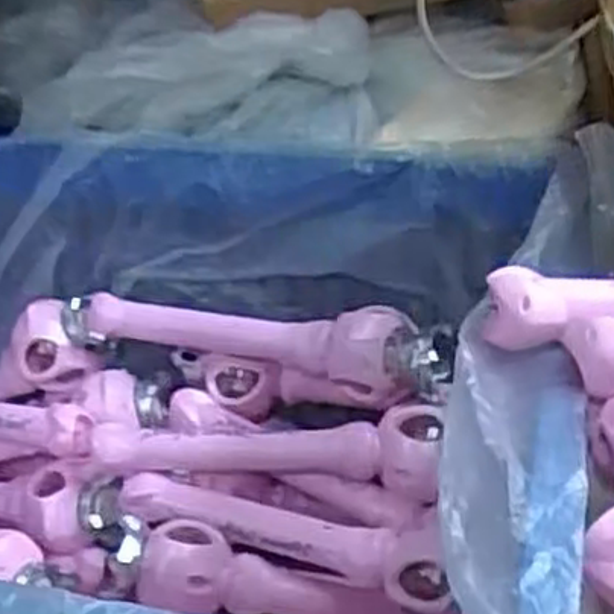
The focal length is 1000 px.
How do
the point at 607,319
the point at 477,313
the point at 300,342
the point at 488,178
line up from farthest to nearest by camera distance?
the point at 300,342
the point at 488,178
the point at 477,313
the point at 607,319

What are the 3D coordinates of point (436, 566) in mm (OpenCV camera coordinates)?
(102, 203, 781)

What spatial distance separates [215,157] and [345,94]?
5.24 inches

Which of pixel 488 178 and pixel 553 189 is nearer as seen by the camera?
pixel 553 189

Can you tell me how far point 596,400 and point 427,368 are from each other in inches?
13.26

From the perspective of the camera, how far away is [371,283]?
941 mm

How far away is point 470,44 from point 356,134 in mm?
131

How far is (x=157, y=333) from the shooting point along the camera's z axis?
3.255ft

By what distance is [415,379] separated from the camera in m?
0.897

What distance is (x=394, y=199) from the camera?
89.8 centimetres

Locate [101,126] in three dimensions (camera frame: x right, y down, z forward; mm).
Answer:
(-207, -181, 1011)

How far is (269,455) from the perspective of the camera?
898mm

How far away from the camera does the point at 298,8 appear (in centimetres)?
91.9

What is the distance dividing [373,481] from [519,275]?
358 millimetres

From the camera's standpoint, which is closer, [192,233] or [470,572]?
[470,572]

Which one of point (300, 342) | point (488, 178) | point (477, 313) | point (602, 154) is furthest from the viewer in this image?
point (300, 342)

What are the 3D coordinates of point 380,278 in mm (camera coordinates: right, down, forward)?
(68, -26, 933)

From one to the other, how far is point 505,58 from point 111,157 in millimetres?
376

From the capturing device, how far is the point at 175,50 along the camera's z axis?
928 mm

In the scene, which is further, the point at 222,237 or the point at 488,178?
the point at 222,237

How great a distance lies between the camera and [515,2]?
0.921 m

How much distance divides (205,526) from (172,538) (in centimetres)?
3.5

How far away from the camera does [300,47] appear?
36.47 inches
